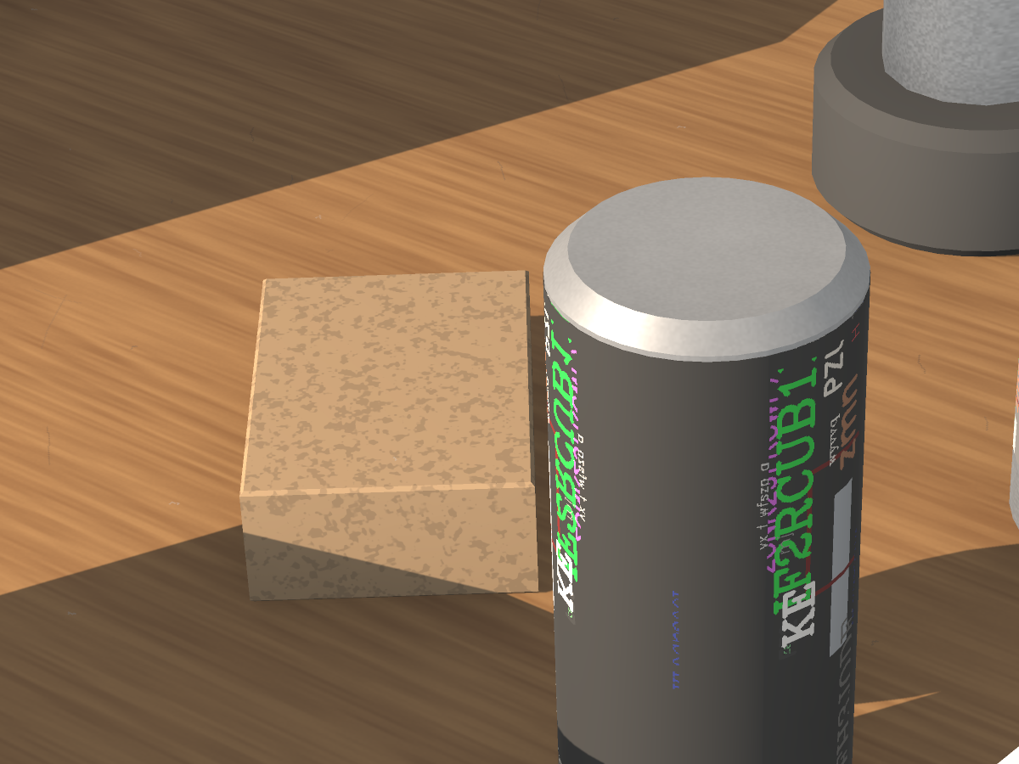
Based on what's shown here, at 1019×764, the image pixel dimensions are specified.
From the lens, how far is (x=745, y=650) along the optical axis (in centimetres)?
50.8

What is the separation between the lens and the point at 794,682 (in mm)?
516

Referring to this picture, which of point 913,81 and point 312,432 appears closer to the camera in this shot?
point 312,432

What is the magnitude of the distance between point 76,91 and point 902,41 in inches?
9.13

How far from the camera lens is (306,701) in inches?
24.11

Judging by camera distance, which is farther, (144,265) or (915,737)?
(144,265)

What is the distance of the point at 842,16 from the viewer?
85.4cm

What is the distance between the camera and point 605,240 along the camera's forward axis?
49.8 cm

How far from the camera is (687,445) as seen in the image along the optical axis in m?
0.48

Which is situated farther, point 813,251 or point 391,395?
point 391,395

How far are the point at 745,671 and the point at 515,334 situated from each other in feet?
0.57

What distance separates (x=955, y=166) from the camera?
2.389 ft

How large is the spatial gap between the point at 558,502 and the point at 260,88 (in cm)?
34.1

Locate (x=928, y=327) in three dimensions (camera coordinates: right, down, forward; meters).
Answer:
(0.099, -0.013, 0.720)

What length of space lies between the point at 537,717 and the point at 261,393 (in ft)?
0.33

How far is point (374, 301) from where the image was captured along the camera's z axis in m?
0.68

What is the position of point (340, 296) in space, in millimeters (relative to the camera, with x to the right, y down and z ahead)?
(-38, -19, 686)

